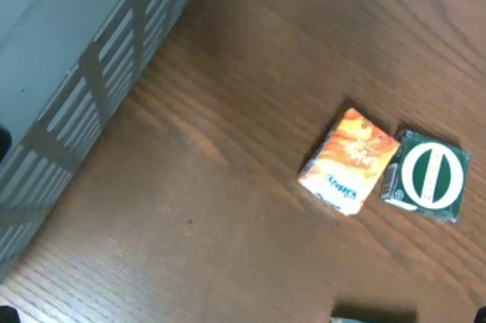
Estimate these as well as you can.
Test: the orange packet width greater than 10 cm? no
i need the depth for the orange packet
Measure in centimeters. 36.9 cm
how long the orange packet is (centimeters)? 7.4 cm
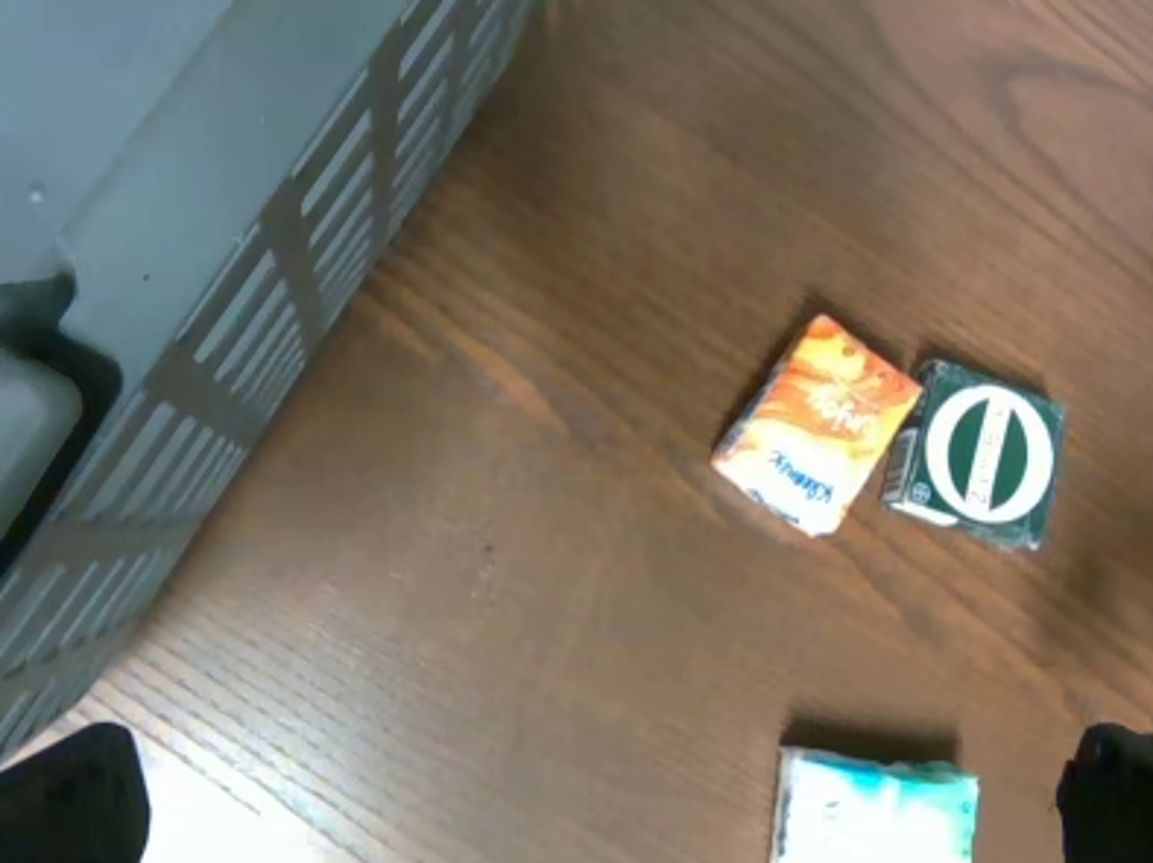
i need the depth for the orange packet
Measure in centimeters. 36.9 cm
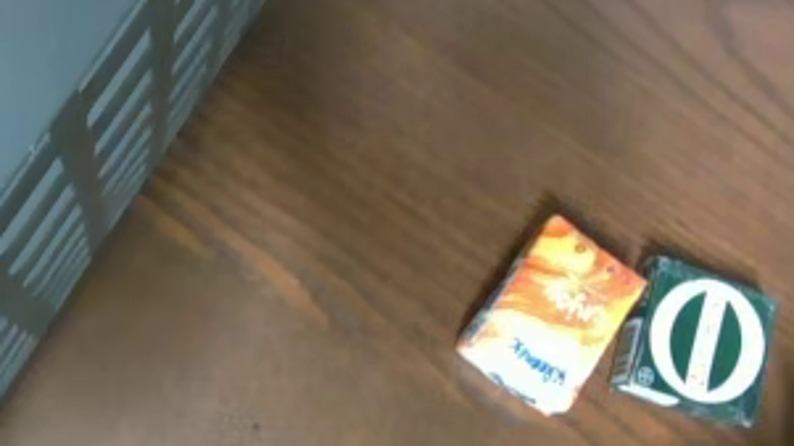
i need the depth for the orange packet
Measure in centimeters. 37.1 cm
